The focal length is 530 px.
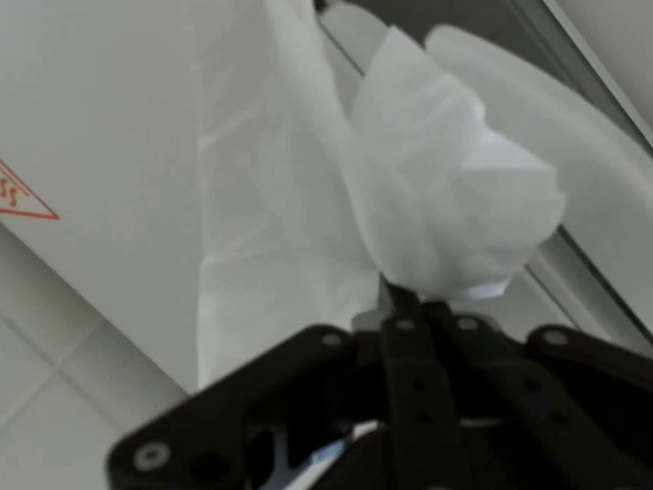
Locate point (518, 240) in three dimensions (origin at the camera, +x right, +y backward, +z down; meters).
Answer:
(0.050, -0.142, -0.001)

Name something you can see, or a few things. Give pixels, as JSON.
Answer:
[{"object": "white napkin", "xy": [280, 197]}]

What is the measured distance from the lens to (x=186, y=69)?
166 millimetres

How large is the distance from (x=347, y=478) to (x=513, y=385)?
35 mm

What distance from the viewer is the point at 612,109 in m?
0.267

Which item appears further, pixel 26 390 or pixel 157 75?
pixel 26 390

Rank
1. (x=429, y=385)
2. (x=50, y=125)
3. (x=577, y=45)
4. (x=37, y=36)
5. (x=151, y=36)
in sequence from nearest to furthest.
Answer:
(x=429, y=385) < (x=151, y=36) < (x=37, y=36) < (x=50, y=125) < (x=577, y=45)

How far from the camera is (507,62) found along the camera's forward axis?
0.133m

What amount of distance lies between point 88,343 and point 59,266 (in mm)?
56

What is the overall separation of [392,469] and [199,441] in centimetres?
3.3

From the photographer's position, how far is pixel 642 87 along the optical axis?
0.963ft

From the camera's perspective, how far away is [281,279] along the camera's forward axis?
180mm

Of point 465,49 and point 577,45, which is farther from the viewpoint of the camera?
point 577,45

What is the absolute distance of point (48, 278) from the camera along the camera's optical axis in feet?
0.980

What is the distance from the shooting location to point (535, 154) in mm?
134

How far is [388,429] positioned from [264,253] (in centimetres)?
10.2

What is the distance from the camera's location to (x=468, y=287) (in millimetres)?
149

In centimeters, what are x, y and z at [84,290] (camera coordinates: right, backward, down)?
(-12.7, -27.6, 2.4)
